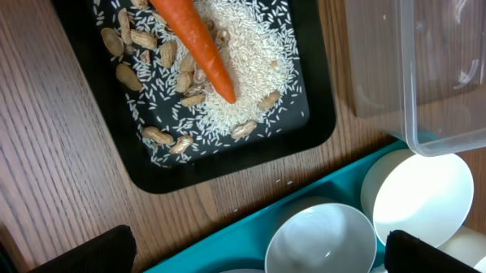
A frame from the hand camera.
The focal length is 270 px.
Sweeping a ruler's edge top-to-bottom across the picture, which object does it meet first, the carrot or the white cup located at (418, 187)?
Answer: the carrot
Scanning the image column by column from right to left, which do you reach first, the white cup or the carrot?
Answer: the white cup
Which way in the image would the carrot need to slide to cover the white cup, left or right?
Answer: right
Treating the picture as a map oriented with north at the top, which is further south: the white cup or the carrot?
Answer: the white cup
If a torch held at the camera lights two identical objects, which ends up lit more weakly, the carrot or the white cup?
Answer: the white cup
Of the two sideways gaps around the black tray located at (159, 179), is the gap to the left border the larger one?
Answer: no
